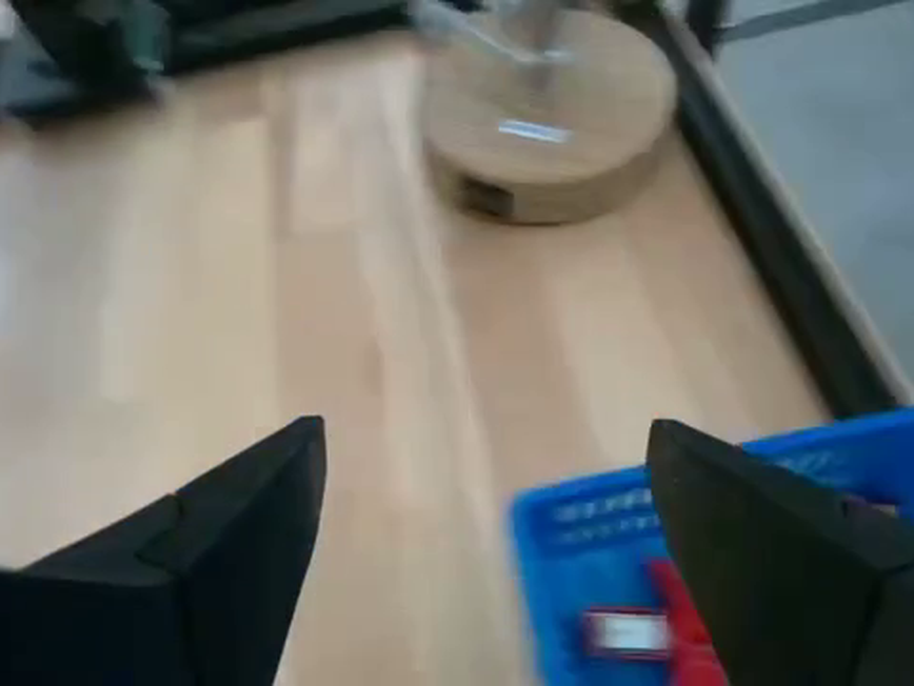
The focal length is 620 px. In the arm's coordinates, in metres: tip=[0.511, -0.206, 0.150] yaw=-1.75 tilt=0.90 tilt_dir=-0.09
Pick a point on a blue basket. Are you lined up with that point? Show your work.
Blue basket: at (909, 458)
Spot straight below the gripper: (507, 595)
Error right in the image ≈ 0.144 m
Error up in the image ≈ 0.037 m
Image right, in the arm's axes = (cos(yaw), sin(yaw)) = (cos(-1.75), sin(-1.75)) = (-0.178, -0.984)
Image up, in the arm's axes = (-sin(yaw), cos(yaw)) = (0.984, -0.178)
Move = error right × image right + error up × image up = 0.144 × (-0.178, -0.984) + 0.037 × (0.984, -0.178) = (0.011, -0.148) m
Goal = tip + move = (0.511, -0.206) + (0.011, -0.148) = (0.522, -0.354) m
Length of the move = √(0.011² + (-0.148)²) = 0.148 m
Lined up (within 0.02 m)? 0.148 ≥ 0.02, so no
